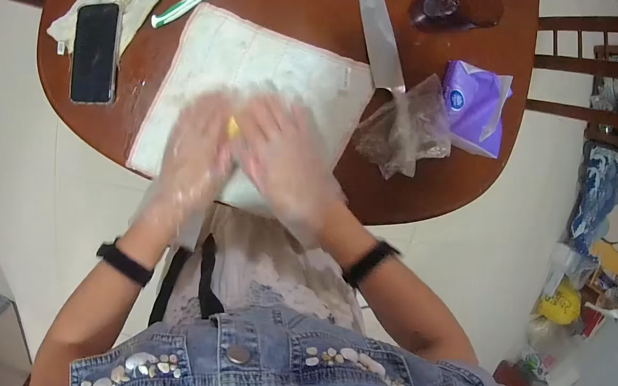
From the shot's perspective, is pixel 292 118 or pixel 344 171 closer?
pixel 292 118

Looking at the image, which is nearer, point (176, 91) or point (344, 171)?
point (176, 91)

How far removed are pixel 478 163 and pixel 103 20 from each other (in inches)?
24.45

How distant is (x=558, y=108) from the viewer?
0.584 metres

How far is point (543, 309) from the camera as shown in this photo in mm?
1569

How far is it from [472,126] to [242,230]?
1.318 feet

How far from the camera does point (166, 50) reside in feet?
1.263

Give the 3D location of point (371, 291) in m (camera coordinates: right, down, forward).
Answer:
(0.073, 0.112, 0.359)

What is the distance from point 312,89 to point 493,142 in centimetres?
27.7

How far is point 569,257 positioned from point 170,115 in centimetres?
209.4

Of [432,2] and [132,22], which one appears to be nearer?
[132,22]

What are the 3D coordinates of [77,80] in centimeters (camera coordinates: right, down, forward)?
(-33.1, -16.4, 36.6)

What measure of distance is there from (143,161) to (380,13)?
0.404 meters

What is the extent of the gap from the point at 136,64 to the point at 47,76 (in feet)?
0.548

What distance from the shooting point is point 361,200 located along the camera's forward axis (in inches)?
18.99

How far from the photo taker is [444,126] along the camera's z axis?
42.0 centimetres

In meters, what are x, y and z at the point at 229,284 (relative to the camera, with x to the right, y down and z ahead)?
(-0.100, 0.118, 0.401)

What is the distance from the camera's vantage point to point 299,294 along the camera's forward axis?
0.410 m

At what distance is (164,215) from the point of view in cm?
34.4

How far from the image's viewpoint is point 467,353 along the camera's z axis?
0.292m

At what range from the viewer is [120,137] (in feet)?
1.328
